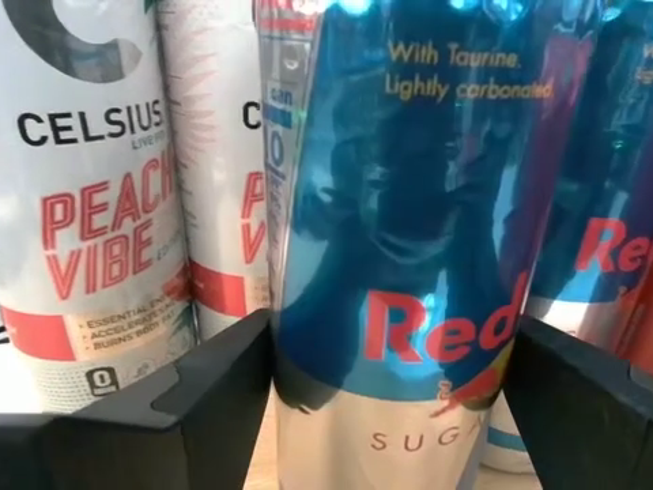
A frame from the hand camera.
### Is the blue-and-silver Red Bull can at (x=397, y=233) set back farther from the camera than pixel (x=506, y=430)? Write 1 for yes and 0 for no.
0

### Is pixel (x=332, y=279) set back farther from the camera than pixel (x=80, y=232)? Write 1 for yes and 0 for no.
0

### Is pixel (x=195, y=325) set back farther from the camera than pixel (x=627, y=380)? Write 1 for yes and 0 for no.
1

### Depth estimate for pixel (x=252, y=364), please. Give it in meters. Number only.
0.086

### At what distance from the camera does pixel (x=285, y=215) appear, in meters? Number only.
0.077

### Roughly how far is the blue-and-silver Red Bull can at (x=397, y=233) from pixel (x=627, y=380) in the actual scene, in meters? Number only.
0.043

